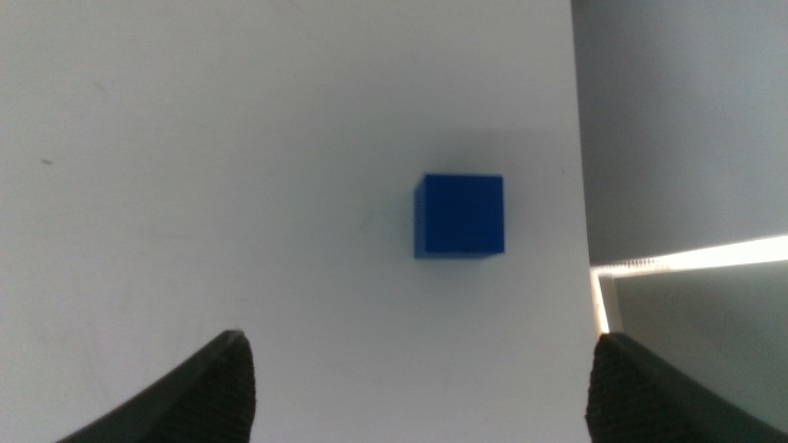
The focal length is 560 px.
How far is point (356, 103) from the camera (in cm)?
39.5
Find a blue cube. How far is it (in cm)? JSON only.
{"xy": [458, 214], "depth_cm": 33.3}
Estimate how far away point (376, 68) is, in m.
0.402
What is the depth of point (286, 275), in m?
0.370
